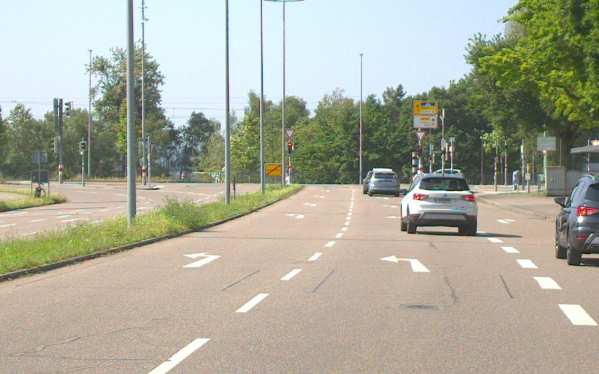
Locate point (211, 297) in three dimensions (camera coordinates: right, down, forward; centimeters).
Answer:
(-101, 126, 2222)

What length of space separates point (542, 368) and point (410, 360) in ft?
3.58

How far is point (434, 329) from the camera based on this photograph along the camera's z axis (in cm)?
1840

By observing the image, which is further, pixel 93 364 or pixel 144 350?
pixel 144 350

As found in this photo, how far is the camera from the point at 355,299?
2194cm

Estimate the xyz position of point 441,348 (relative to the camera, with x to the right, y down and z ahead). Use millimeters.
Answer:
(1215, 1375, 16465)

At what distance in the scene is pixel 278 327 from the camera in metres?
18.2

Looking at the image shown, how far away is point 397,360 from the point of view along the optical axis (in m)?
15.5

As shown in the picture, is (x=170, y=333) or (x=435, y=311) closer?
(x=170, y=333)

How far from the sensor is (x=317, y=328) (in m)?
18.4

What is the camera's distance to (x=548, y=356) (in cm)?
1608

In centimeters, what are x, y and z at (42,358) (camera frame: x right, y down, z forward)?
(-200, 133, 1500)

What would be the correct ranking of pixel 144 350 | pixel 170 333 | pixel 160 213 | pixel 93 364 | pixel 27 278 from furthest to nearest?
1. pixel 160 213
2. pixel 27 278
3. pixel 170 333
4. pixel 144 350
5. pixel 93 364

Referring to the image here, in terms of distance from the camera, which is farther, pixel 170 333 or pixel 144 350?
pixel 170 333

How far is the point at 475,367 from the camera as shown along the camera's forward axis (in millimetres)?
15076

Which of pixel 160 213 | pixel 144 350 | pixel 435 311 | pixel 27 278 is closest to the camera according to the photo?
pixel 144 350

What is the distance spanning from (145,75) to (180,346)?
2677 cm

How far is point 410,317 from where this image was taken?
64.3ft

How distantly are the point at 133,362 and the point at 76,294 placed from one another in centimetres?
719

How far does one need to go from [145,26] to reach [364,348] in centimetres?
2707

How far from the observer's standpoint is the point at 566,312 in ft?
68.7

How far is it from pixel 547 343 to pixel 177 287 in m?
7.13

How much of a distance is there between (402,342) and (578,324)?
3.08 m
